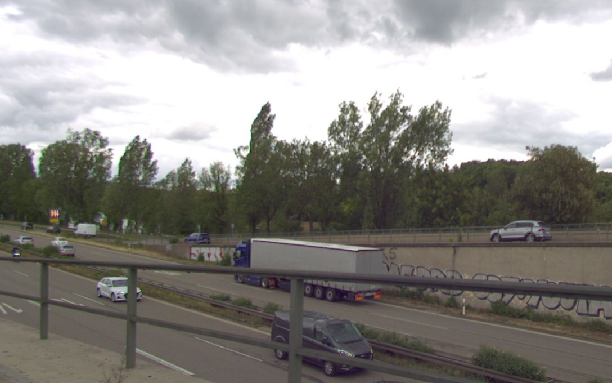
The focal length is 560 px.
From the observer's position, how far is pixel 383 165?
59.6 metres

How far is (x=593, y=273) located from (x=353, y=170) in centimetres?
3586

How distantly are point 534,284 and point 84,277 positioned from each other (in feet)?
129

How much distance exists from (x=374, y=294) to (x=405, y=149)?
30791 mm

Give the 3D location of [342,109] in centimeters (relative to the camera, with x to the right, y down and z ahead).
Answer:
(445, -944, 6718)

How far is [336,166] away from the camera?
64212 mm

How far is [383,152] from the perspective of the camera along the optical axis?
62.9 metres

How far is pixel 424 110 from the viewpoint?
63.5 meters

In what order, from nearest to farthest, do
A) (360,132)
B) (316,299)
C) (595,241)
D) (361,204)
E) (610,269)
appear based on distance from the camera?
1. (610,269)
2. (595,241)
3. (316,299)
4. (360,132)
5. (361,204)

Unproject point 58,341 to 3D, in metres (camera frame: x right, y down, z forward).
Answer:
(-11.76, 7.04, 28.78)

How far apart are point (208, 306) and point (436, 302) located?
16.1 metres

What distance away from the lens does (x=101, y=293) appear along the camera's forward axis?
1625 inches

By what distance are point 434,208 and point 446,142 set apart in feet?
60.7

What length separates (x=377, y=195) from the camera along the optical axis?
65.1 meters

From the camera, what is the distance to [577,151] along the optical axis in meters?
43.8

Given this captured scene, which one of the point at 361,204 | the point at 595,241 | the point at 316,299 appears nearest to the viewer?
the point at 595,241

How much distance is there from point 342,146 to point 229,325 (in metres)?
37.6

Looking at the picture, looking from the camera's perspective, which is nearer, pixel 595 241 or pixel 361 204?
pixel 595 241

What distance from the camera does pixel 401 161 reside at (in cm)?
6452

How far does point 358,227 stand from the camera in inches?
2939

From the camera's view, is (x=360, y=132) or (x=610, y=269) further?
(x=360, y=132)

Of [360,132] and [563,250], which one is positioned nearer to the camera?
[563,250]

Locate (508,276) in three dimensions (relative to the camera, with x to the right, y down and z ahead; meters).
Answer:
(13.61, 5.53, 36.07)
